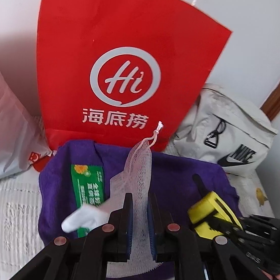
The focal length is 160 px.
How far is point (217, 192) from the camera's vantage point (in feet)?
0.961

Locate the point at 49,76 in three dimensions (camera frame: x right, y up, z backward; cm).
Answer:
(-10.8, 8.1, -15.3)

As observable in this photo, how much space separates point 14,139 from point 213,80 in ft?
1.465

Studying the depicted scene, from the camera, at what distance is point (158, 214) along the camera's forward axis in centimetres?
8.7

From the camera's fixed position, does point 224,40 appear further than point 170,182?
No

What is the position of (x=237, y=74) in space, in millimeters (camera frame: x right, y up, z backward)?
(279, 198, -356)

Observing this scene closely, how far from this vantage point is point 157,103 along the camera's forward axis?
212mm

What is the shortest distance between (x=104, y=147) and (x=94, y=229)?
0.614ft

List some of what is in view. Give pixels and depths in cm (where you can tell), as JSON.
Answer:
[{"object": "white mesh bag", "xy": [139, 170]}, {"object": "purple towel", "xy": [167, 170], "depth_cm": 29.6}, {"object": "red paper bag", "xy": [121, 67], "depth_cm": 16.3}]

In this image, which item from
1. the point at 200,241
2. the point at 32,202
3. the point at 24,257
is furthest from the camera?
the point at 32,202

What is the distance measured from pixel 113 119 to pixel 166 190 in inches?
6.21

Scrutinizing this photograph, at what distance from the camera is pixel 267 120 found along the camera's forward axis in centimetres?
34.9

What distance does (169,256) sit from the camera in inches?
2.35

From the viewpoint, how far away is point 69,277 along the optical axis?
0.148 feet

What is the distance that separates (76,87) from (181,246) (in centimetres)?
19.0

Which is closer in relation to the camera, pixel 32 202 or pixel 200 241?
pixel 200 241

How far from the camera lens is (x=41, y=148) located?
235 millimetres

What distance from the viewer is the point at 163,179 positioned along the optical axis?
0.284 meters
